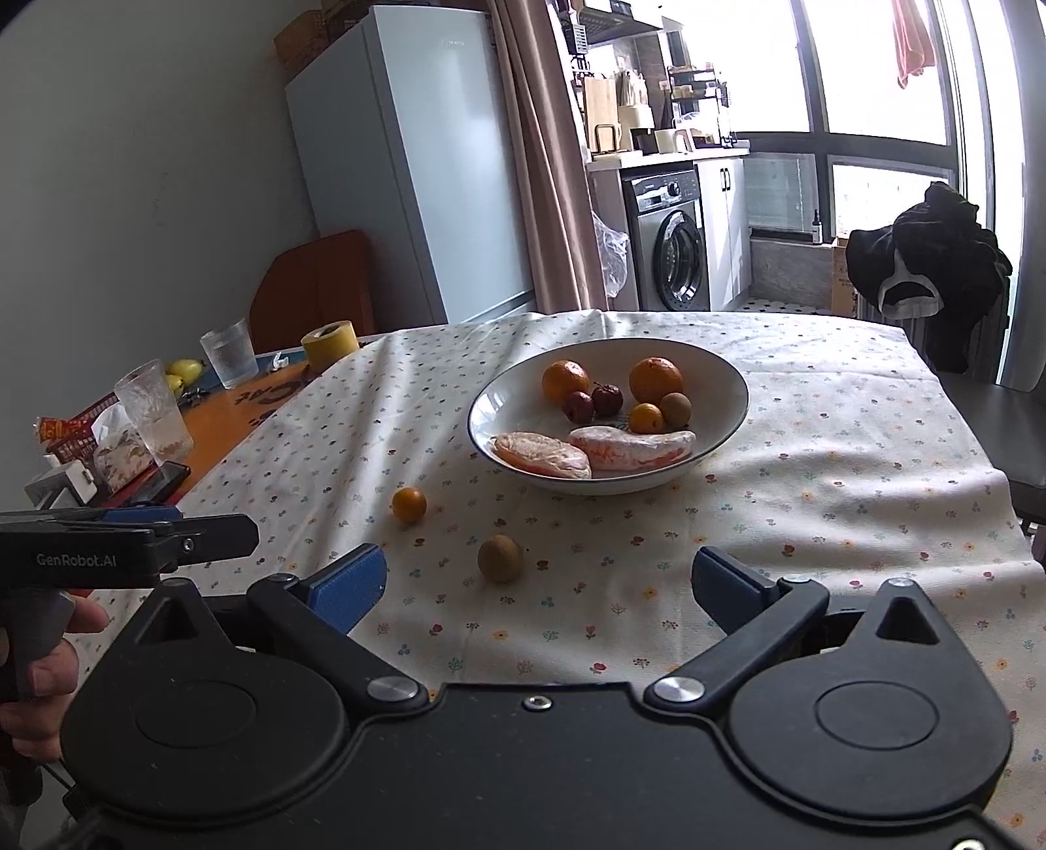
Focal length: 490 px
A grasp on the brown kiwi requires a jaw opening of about 26mm.
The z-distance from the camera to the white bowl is 347mm.
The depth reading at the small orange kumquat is 327mm.
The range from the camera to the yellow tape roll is 641mm.
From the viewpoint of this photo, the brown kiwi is 263mm away.
